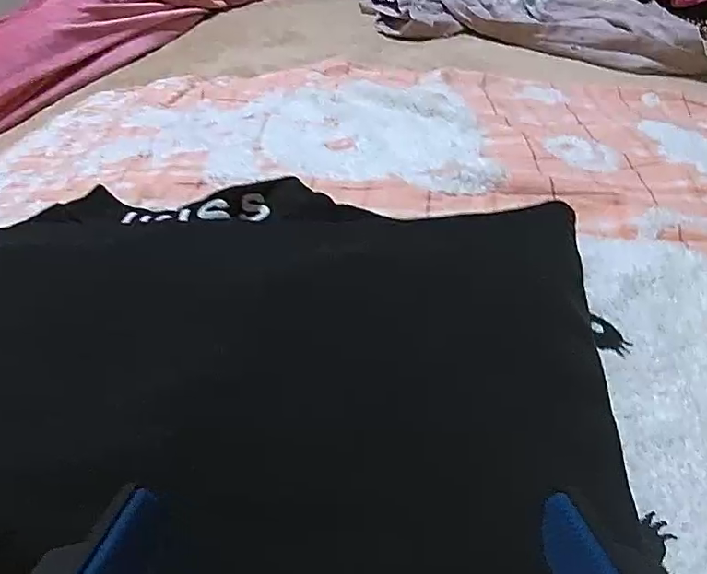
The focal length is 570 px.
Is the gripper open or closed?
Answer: Open
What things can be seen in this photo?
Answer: Black garment, patterned blanket, pink cloth, grey cloth, blue gripper tips
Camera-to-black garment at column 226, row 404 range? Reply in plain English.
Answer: The camera is 202 mm from the black garment at column 226, row 404.
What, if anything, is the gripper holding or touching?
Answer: It isn't clearly holding anything; its fingers are apart over the black fabric, and it's hard to tell whether they touch it.
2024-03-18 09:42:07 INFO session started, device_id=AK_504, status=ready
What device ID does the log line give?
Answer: AK_504
